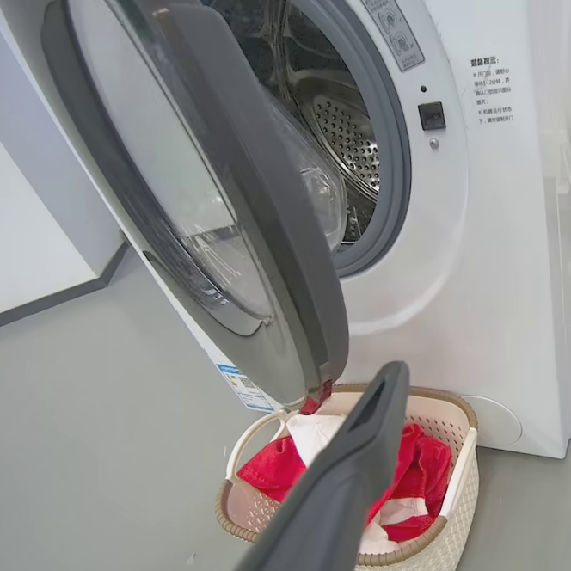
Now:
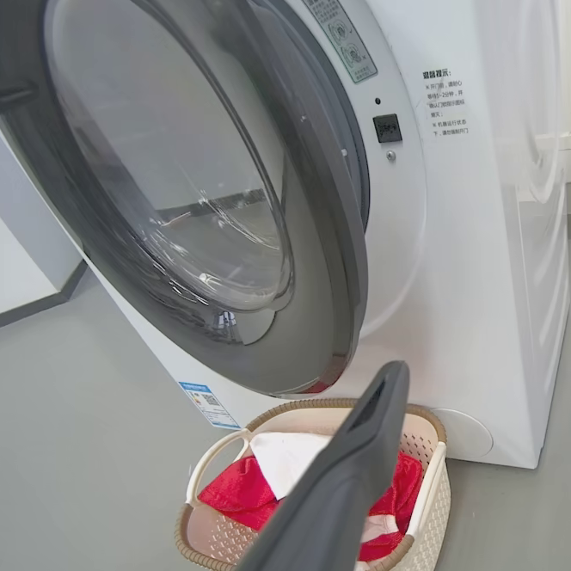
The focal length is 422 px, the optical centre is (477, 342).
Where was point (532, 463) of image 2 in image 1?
[560, 453]
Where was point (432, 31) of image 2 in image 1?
[481, 19]
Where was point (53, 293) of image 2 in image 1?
[92, 279]
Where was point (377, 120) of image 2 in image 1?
[422, 108]
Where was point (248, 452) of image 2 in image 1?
[285, 433]
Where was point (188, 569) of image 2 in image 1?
[229, 542]
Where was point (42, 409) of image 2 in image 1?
[84, 389]
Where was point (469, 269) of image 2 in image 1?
[507, 257]
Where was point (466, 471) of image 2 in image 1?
[494, 459]
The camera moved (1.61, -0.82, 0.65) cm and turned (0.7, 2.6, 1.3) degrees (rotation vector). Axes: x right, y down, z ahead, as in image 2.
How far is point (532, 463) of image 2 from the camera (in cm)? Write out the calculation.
Same point in image 1: (560, 453)
Lens distortion: small
Corrected for the turn = (560, 453) rotated by (-0.7, -2.6, -1.3) degrees = (543, 456)
Shift in x = 543 - 532 = 11 px
Pixels from centre = 543 - 477 = 66 px
Depth = (focal length * move right - pixels from centre * move ahead) / shift = (422 * 1.61 - 66 * 0.65) / 11 = (679.42 - 42.9) / 11 = 636.52 / 11 = 57.9 cm
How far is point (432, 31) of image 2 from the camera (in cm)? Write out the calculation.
Same point in image 1: (481, 19)
Lens distortion: too large to triangulate
Estimated depth: about 29.2 cm
